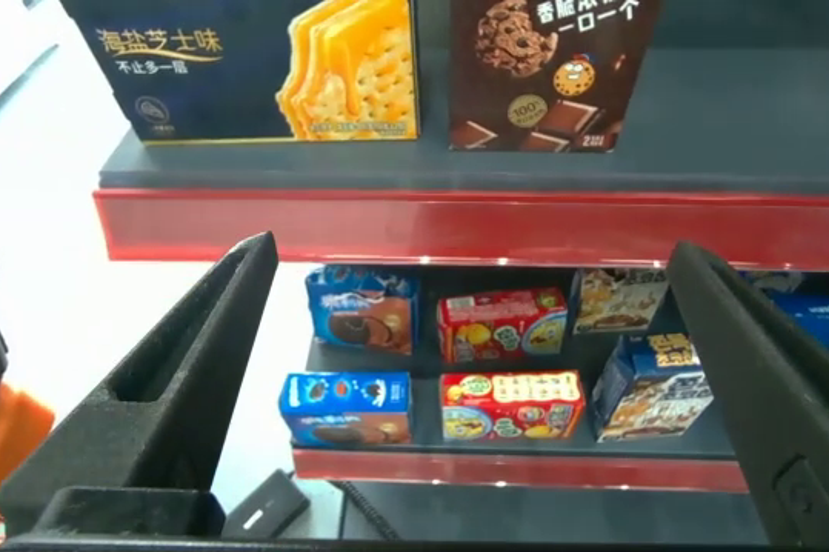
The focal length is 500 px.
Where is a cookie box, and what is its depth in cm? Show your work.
Position in the image: (549, 69)
Edges: (452, 76), (637, 76)
Size in pixels = 637 - 452 = 185 px
Physical size ≈ 8.6 cm
Depth = focal length · physical size / size in pixels = 500 · 8.6 / 185 = 23.2 cm
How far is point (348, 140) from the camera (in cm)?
28.1
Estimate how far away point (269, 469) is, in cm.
102.7
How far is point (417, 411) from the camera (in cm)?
58.7
